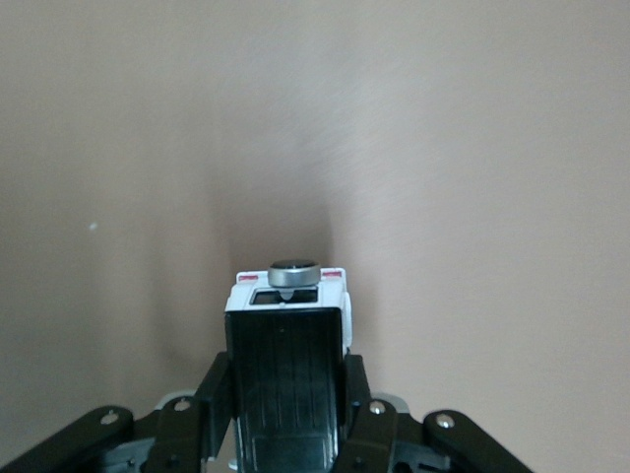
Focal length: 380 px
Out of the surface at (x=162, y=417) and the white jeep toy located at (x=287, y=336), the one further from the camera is the white jeep toy located at (x=287, y=336).
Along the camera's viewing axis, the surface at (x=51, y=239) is 21 cm out.
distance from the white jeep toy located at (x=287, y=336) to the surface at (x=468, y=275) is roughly 13 cm
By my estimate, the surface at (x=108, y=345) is 21 cm from the camera.
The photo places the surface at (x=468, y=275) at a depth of 22 cm.
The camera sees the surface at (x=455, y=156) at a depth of 21 cm.
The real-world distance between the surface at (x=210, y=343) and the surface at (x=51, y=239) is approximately 10 cm.
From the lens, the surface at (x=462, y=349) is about 22 cm away.
